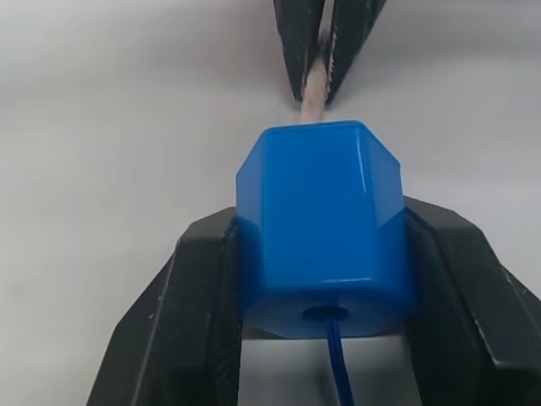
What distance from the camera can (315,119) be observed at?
0.12m

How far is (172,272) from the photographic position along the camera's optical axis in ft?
0.23

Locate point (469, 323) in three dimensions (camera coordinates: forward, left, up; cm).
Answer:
(6.2, -2.5, -1.5)

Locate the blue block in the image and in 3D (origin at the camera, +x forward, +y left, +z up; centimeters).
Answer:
[325,229], at (7.7, -0.9, -0.4)

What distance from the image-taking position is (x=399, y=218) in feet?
0.28

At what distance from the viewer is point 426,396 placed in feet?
0.25

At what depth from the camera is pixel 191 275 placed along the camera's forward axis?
71mm

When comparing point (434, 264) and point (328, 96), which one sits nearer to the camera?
point (434, 264)

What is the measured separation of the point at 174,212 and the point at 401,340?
0.06 metres

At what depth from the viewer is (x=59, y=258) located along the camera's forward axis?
108mm

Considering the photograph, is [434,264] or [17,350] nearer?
[434,264]

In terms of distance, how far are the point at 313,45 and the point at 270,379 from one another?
0.07m

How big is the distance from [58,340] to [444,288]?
0.08 meters

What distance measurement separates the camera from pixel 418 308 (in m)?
0.08

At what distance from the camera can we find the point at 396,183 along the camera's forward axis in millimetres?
91

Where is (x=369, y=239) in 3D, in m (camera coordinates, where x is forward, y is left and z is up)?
(0.074, -0.015, -0.006)

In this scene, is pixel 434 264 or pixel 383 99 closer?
pixel 434 264

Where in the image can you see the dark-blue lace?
(342, 395)
